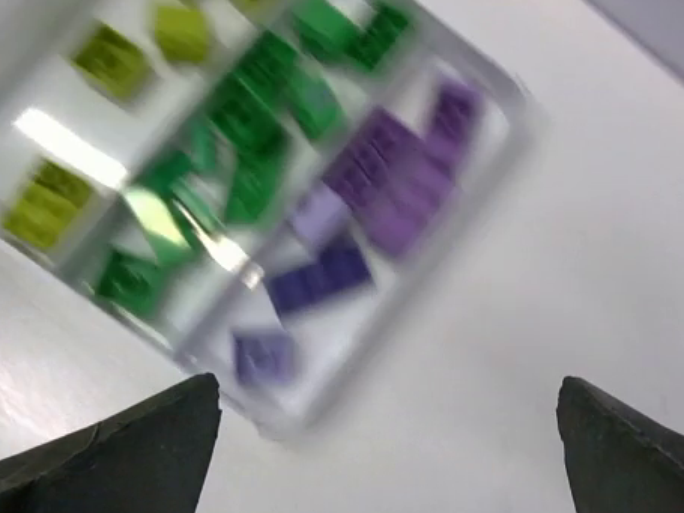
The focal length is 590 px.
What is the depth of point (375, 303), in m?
0.38
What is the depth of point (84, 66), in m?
0.35
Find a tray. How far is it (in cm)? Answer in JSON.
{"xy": [15, 109], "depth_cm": 35.5}
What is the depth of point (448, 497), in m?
0.38
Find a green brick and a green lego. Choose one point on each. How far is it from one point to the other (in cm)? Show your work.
Green brick: pixel (313, 104), depth ~ 35.3 cm
Green lego: pixel (323, 29), depth ~ 35.8 cm
Gap across the image ~ 4.8 cm
Depth gap = 35.8 - 35.3 = 0.5 cm
Distance = sqrt(gap across the image**2 + depth gap**2) = sqrt(4.8**2 + 0.5**2) = 4.8 cm
